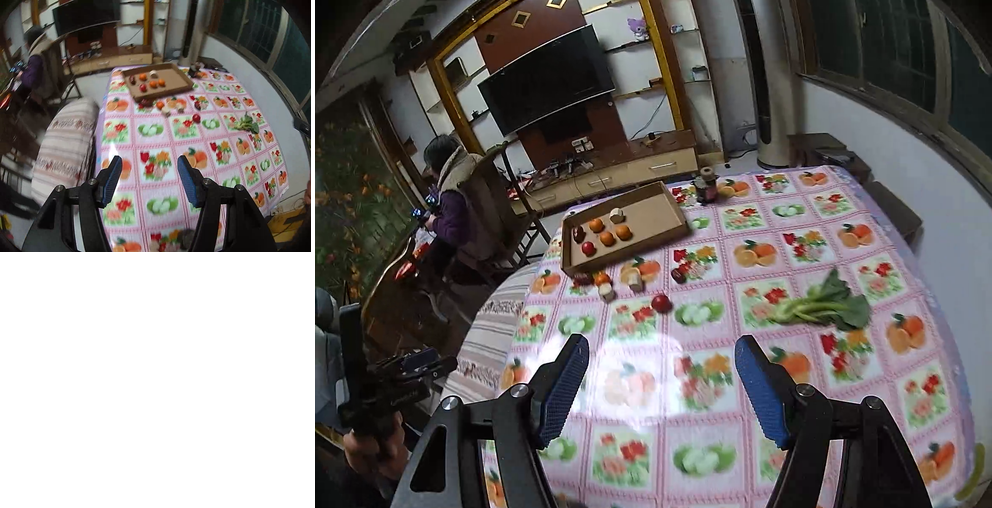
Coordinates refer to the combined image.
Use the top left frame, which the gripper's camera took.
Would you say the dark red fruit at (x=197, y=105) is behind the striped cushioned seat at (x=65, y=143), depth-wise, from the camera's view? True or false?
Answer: False
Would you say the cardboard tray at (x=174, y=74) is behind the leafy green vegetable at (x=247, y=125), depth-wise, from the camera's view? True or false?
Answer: True
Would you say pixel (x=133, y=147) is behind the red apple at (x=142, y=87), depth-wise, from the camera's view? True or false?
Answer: False
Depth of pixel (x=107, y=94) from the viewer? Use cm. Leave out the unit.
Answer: 50.0
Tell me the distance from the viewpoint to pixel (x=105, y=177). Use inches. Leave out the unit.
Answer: 3.3
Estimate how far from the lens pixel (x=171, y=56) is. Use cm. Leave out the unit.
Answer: 227.2
